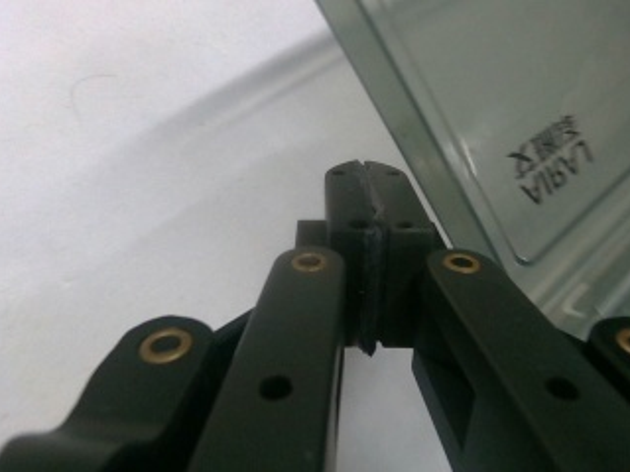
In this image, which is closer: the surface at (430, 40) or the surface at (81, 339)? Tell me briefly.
Should be the surface at (81, 339).
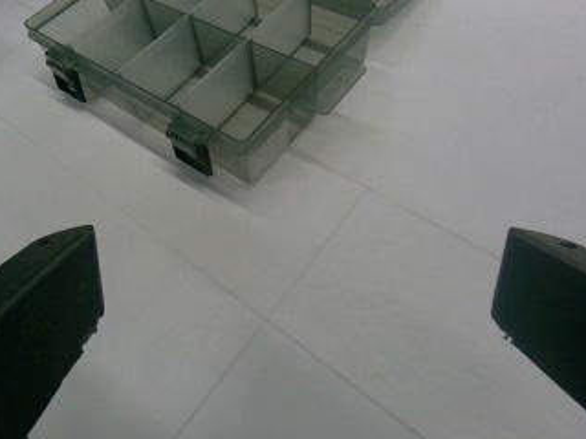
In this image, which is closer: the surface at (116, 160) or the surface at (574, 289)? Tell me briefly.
Should be the surface at (574, 289).
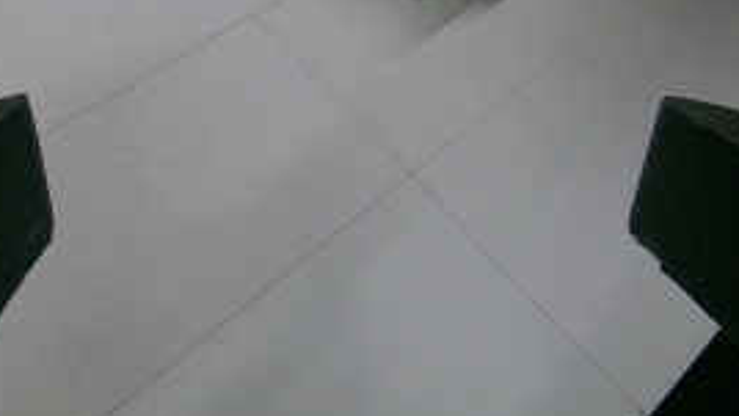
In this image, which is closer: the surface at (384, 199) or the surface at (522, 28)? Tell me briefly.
Should be the surface at (384, 199).
